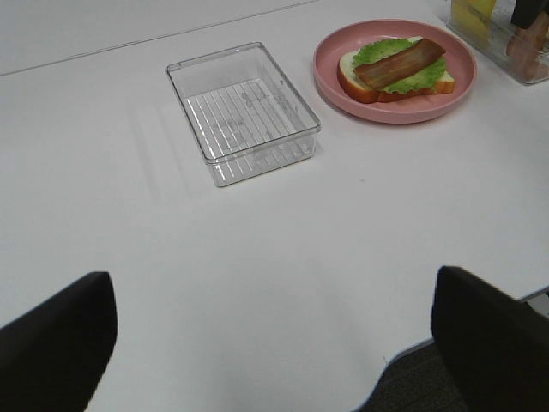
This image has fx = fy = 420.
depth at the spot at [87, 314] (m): 0.10
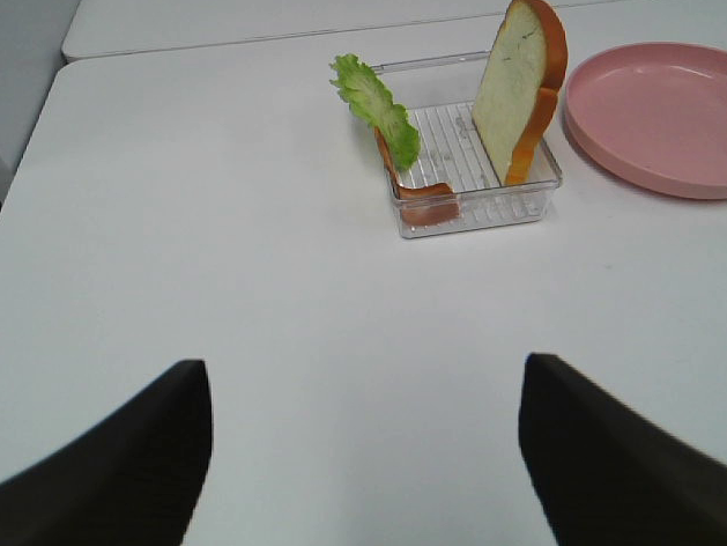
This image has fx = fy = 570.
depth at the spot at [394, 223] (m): 0.48
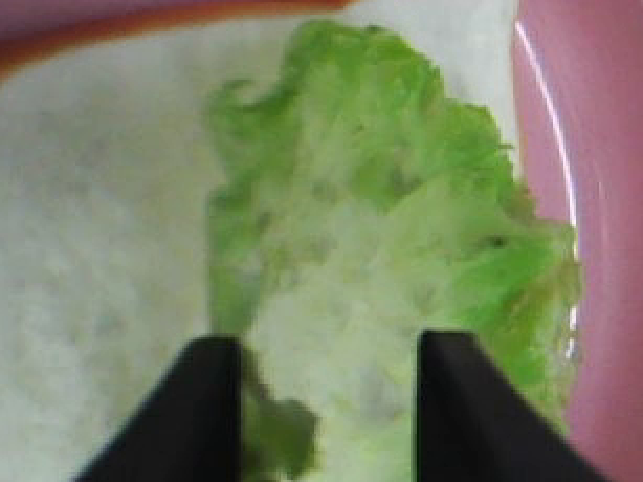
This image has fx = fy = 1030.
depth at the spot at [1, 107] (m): 0.15
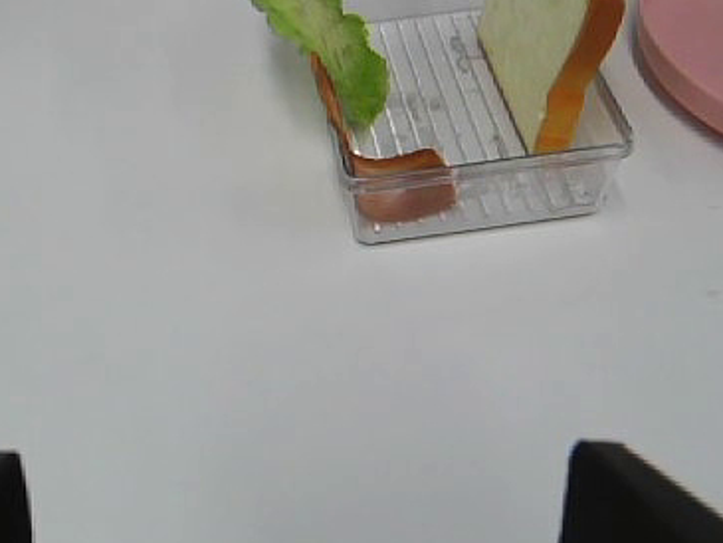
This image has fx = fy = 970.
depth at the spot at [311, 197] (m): 0.49
